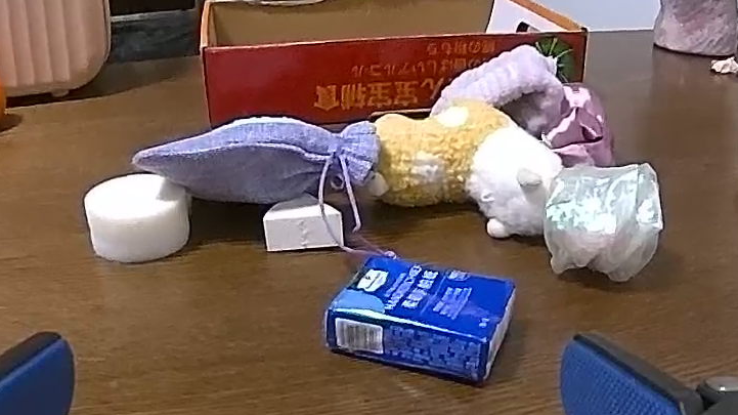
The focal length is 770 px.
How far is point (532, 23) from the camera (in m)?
0.736
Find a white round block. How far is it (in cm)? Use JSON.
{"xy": [137, 216], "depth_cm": 41.5}
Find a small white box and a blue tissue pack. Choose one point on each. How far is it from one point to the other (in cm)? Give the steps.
Small white box: at (309, 226), depth: about 42.2 cm
Blue tissue pack: at (422, 319), depth: about 31.4 cm
Gap in the image plane: about 5.6 cm
Depth gap = 42.2 - 31.4 = 10.8 cm
Total distance = sqrt(gap in the image plane^2 + depth gap^2) = sqrt(5.6^2 + 10.8^2) = 12.2 cm
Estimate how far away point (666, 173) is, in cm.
51.0
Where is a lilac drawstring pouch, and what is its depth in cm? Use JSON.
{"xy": [253, 160], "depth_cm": 41.8}
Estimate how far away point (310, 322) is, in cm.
36.3
